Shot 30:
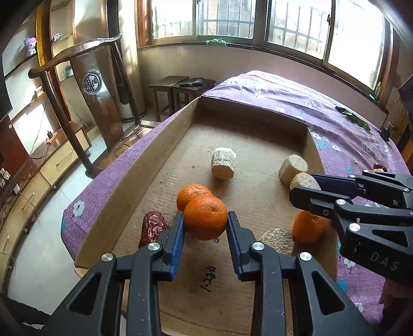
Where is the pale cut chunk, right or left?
right

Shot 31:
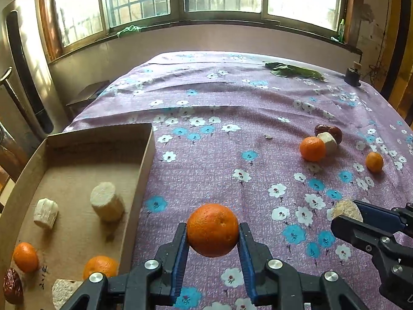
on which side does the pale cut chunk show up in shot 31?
left

